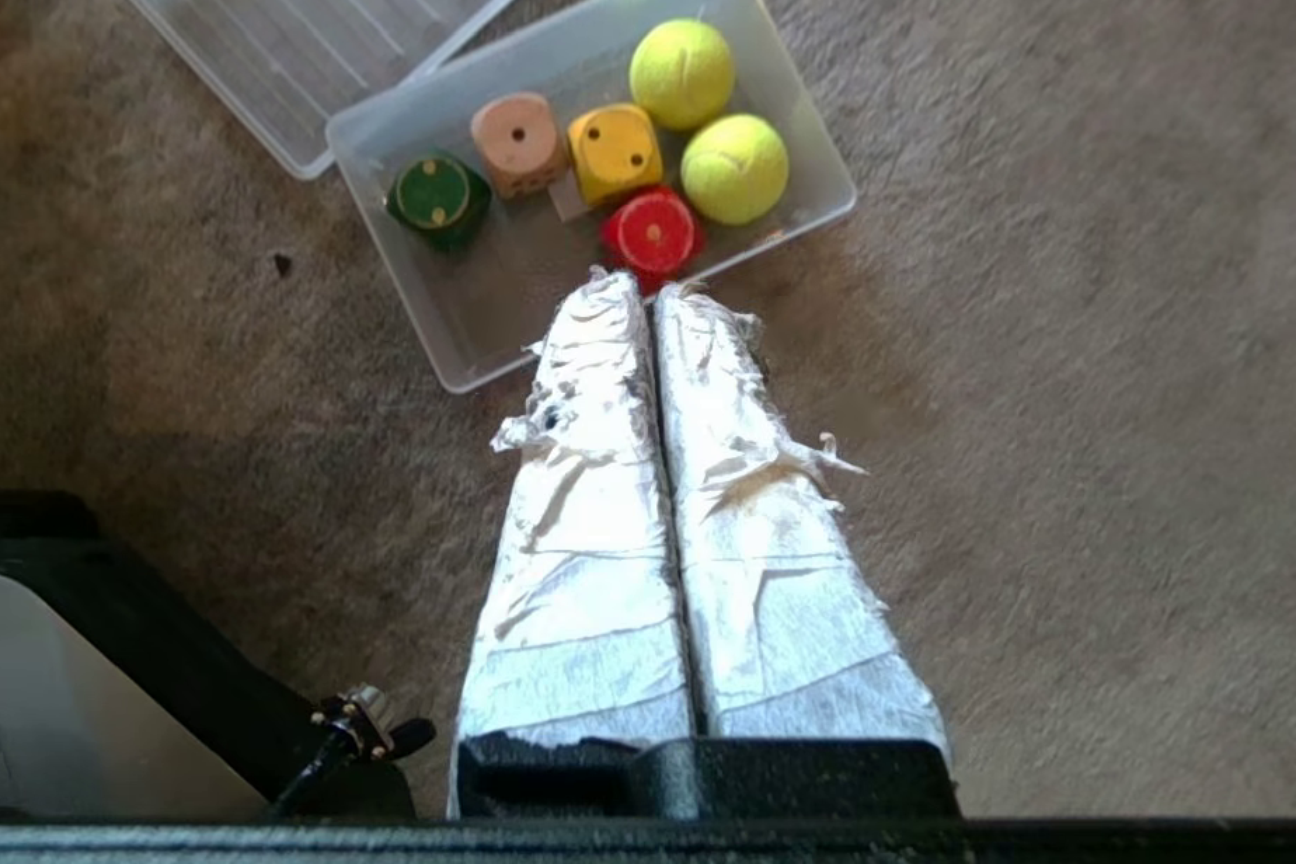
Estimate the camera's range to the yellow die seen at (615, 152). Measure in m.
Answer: About 0.547 m
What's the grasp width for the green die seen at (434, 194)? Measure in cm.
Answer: About 5.8 cm
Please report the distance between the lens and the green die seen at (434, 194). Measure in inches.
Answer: About 21.5 in
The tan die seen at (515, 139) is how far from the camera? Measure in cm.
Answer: About 54.9 cm
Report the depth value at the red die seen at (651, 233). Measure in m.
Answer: About 0.546 m
